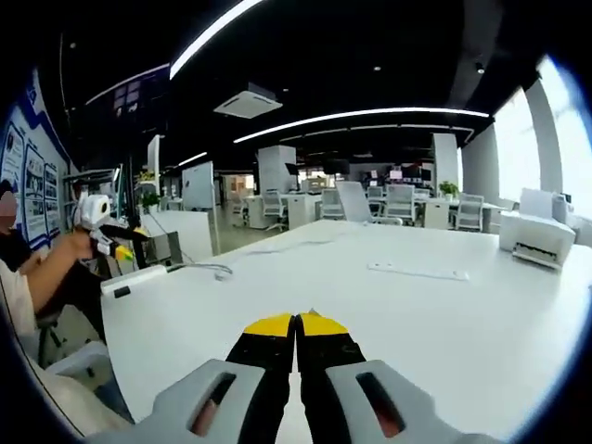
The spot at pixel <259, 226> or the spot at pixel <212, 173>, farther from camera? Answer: spot at pixel <259, 226>
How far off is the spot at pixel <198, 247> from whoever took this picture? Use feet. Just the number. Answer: 6.2
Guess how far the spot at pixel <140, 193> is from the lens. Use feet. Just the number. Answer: 8.0
